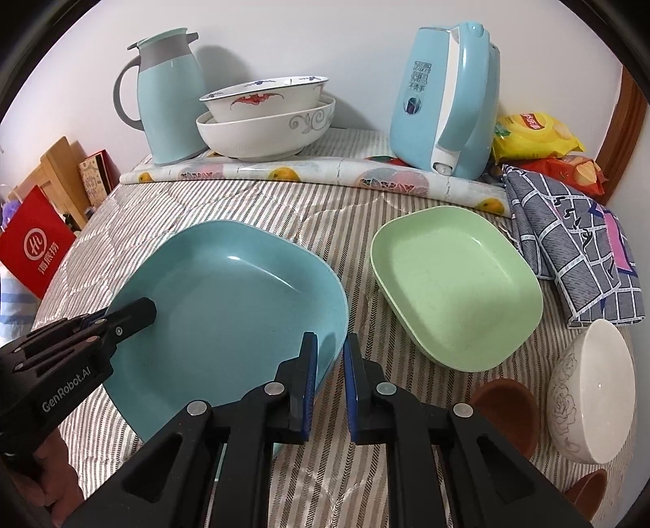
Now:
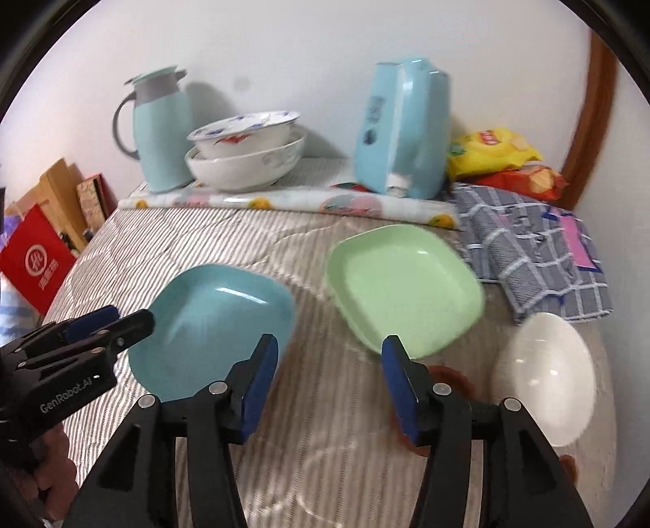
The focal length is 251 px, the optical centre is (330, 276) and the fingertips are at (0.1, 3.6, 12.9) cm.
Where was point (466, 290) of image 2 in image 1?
[525, 288]
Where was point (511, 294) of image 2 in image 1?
[567, 295]
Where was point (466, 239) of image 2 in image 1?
[516, 229]
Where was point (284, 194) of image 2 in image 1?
[312, 164]
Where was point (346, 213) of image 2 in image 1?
[385, 189]
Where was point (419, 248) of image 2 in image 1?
[473, 235]
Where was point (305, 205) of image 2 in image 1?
[337, 178]
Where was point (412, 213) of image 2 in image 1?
[458, 194]
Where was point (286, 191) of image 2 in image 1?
[313, 161]
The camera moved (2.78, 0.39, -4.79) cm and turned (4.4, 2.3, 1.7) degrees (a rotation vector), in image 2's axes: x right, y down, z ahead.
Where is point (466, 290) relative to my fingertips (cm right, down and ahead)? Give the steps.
In image 1: (525, 288)
Lens distortion: too large to triangulate
Depth by eye ~ 22.7 cm
Right of the camera ~ 13.8 cm
Down from the camera ~ 1.4 cm
From the fingertips = (right, down, depth) - fingertips = (13.8, 1.4, 22.7) - (0.1, 3.6, 12.9) = (13.7, -2.2, 9.8) cm
Between the fingers? no
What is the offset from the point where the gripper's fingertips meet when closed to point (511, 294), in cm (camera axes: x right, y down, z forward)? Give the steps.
In image 1: (567, 295)
Lens distortion: too large to triangulate
Depth by eye ~ 20.2 cm
Right of the camera ~ 18.1 cm
Down from the camera ~ 1.8 cm
From the fingertips = (right, down, depth) - fingertips = (18.1, 1.8, 20.2) - (0.1, 3.6, 12.9) = (18.0, -1.8, 7.3) cm
Between the fingers? no
